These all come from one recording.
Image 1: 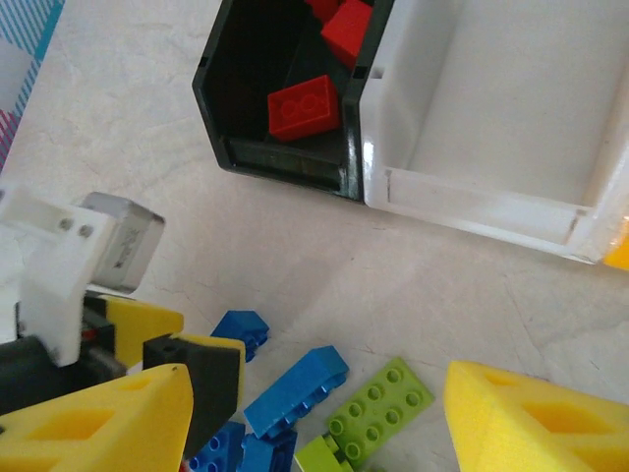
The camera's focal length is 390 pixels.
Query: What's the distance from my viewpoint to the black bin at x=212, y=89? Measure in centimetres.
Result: 25.3
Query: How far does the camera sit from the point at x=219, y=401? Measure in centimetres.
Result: 20.3
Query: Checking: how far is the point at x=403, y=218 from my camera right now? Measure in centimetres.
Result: 25.2
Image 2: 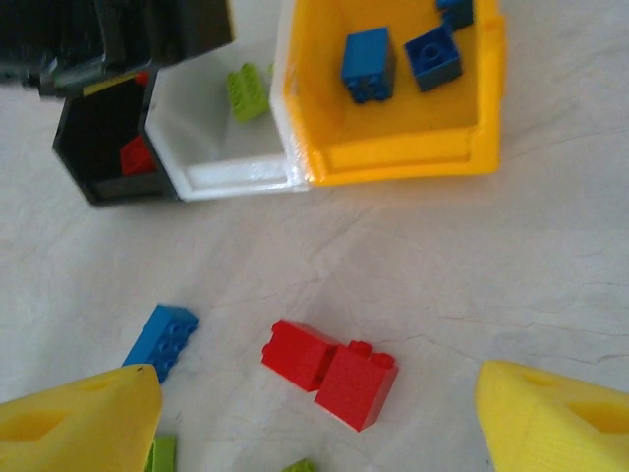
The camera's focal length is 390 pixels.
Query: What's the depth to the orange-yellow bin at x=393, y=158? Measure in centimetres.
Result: 24.2
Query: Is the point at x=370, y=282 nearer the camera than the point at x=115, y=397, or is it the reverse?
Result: point at x=115, y=397
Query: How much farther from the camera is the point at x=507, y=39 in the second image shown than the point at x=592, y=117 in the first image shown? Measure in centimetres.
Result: 5.5
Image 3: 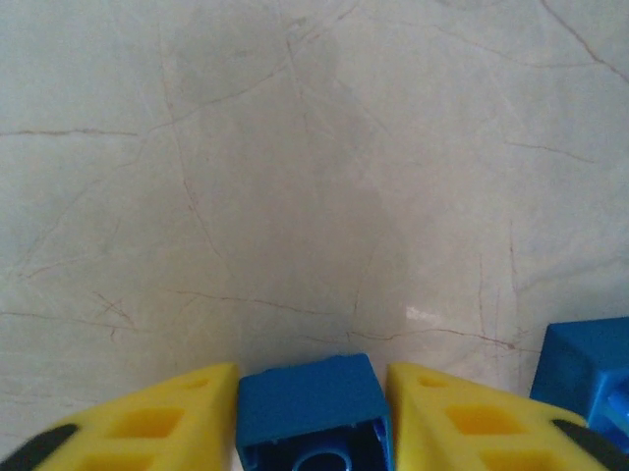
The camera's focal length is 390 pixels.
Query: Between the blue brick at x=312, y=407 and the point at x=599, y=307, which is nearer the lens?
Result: blue brick at x=312, y=407
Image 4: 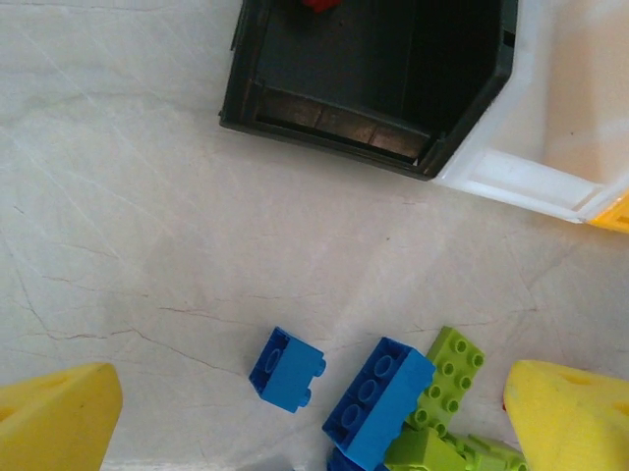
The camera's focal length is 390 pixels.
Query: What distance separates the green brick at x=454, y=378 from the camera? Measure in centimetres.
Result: 23.7
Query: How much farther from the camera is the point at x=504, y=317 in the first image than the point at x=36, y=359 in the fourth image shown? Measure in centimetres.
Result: 4.2
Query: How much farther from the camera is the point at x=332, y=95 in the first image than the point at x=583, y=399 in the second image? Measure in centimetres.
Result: 19.9
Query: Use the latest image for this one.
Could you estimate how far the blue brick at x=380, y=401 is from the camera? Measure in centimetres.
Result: 19.6
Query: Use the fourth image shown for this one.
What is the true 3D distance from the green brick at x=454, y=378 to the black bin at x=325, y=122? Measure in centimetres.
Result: 17.2
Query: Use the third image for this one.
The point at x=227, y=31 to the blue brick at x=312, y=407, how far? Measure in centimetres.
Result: 7.4
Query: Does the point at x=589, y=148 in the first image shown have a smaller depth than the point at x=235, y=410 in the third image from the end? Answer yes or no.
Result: Yes
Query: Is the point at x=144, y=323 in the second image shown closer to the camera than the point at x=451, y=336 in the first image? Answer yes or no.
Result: No
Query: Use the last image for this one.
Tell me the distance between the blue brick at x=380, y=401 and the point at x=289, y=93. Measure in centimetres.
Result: 15.7
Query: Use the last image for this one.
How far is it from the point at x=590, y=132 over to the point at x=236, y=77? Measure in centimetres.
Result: 23.4
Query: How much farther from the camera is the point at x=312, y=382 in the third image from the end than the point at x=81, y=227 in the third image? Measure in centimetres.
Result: 15.5
